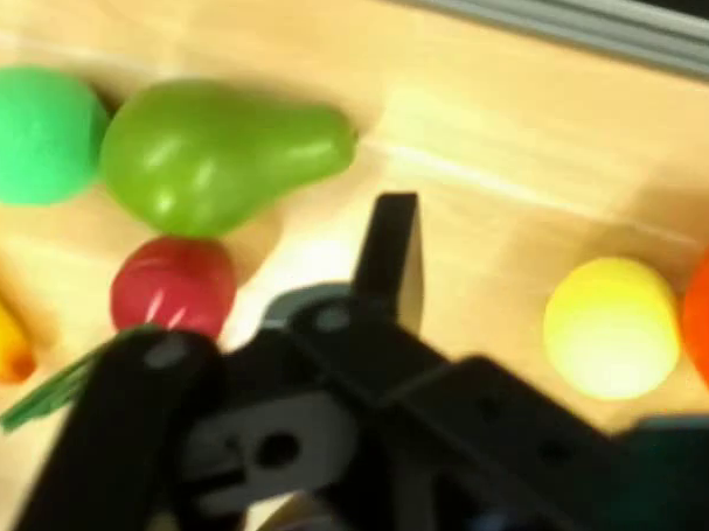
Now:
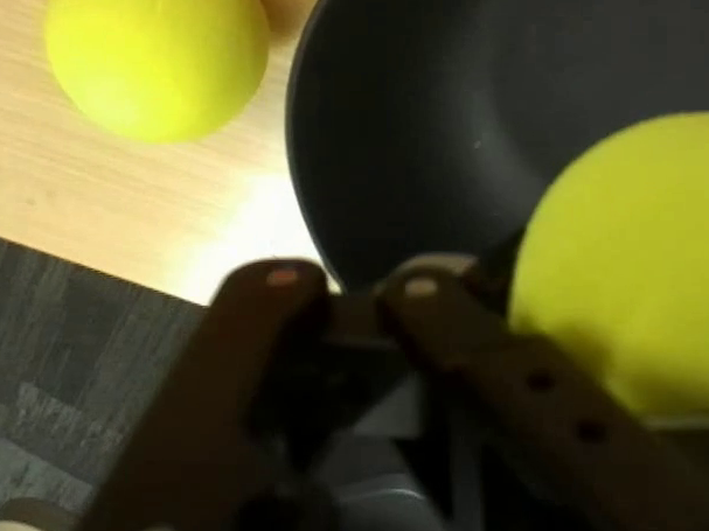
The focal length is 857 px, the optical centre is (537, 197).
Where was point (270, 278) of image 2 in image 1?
on the gripper
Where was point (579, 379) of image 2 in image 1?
on the gripper
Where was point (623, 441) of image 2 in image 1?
on the gripper
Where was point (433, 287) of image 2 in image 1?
on the gripper
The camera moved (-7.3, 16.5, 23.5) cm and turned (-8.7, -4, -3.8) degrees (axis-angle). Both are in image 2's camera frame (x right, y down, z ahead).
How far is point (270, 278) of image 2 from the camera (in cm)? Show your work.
Same point in image 1: it moves with the camera, so can't triangulate
Depth ≈ 11.7 cm
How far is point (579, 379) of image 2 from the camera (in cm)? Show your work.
Same point in image 1: it moves with the camera, so can't triangulate
Depth ≈ 8.9 cm
